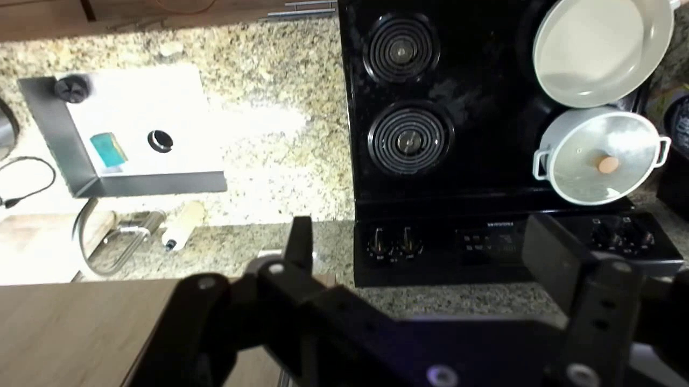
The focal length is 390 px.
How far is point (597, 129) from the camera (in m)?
0.956
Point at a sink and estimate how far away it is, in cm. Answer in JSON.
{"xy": [162, 182], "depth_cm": 130.1}
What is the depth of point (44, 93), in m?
1.142
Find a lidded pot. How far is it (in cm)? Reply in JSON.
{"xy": [603, 156], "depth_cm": 96.4}
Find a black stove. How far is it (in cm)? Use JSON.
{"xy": [484, 81], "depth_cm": 99.1}
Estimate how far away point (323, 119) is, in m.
1.097
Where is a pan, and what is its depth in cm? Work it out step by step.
Pixel: (597, 49)
Edges: (533, 54), (664, 54)
Size in pixels = 664 - 533 = 131 px
Actual size ≈ 29.2 cm
Distance = focal length · actual size / size in pixels = 390 · 29.2 / 131 = 86.9 cm
